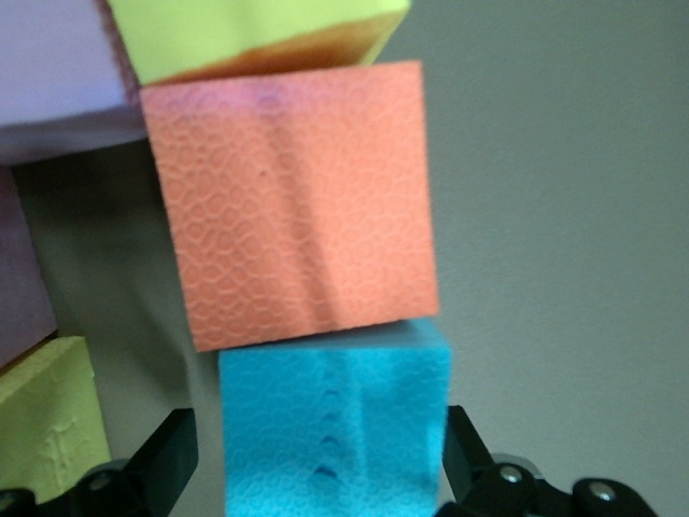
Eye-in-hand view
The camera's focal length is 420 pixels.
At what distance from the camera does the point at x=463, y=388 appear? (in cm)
17.9
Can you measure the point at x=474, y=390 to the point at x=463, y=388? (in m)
0.005
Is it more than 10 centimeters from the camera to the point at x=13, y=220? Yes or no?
Yes.
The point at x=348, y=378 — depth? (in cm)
10.2
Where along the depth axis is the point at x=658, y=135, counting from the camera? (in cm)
16.5
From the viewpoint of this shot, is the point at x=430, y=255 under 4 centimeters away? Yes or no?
No.
